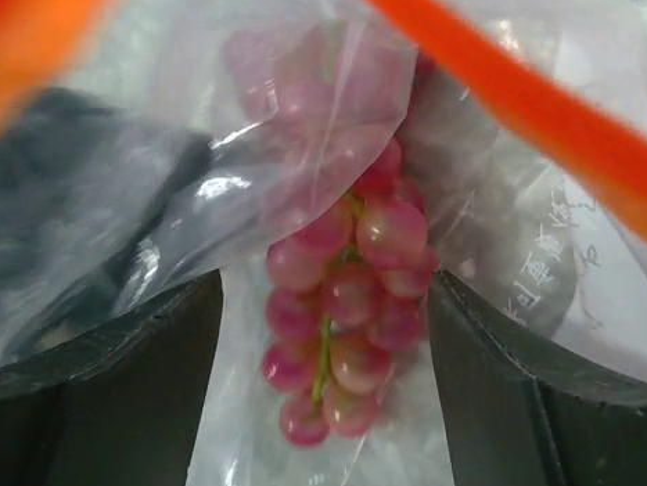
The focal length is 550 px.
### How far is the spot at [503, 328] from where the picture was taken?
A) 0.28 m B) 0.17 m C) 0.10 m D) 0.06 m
C) 0.10 m

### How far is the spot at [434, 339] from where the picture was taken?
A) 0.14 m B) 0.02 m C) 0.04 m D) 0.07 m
A) 0.14 m

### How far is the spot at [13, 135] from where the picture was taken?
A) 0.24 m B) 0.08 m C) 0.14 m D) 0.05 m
C) 0.14 m

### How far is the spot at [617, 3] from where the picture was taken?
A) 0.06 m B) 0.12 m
B) 0.12 m

